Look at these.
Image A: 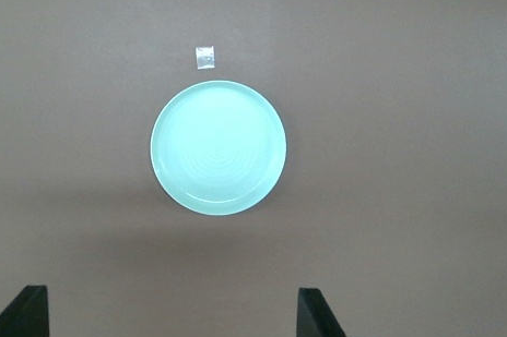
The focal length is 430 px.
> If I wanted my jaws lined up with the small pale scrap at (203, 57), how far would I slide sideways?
right 1.3cm
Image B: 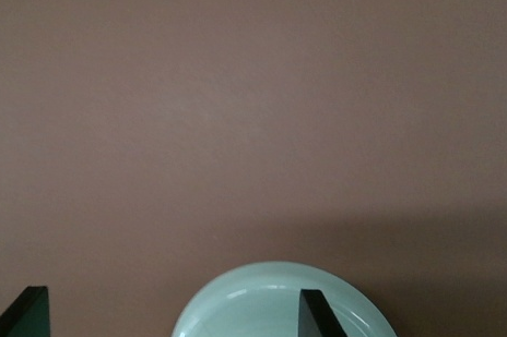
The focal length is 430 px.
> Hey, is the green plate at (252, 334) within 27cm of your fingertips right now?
yes
